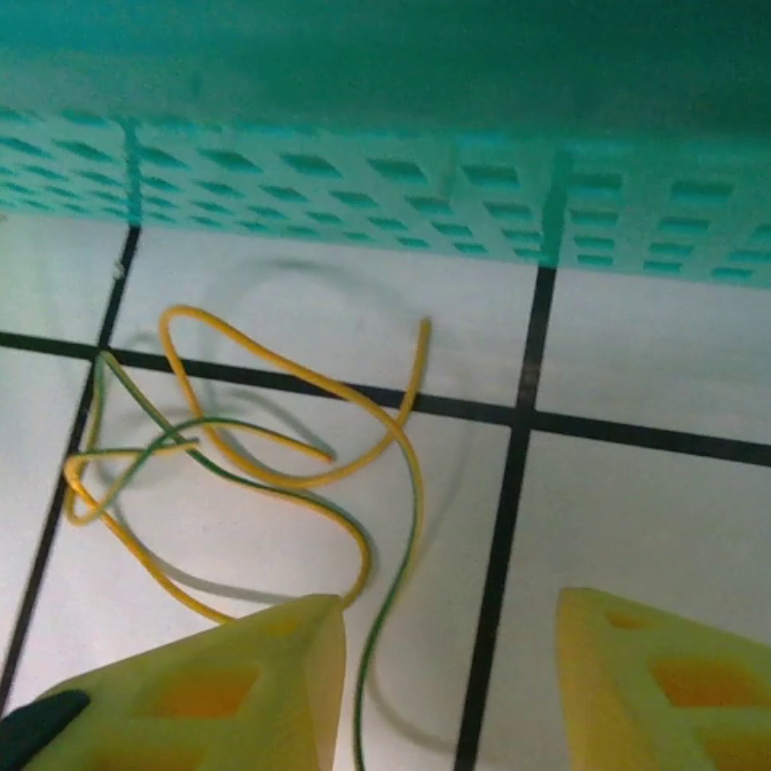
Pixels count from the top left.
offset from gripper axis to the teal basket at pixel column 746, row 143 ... Right: 2.4 centimetres, up: 6.7 centimetres.
